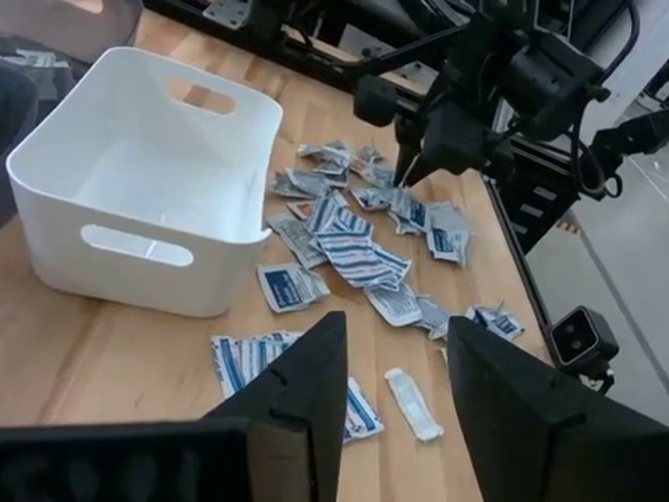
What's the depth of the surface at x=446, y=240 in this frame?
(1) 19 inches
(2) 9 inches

1

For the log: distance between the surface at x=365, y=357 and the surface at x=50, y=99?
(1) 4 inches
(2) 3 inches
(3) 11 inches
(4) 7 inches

3

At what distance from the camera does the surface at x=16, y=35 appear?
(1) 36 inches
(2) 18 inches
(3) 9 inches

2

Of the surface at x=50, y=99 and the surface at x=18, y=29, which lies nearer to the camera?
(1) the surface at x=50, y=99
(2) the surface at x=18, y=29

1

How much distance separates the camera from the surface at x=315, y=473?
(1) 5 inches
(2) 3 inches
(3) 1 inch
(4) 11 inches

2

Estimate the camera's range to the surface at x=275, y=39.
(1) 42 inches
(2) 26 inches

2

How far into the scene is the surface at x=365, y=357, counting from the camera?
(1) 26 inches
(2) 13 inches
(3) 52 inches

2

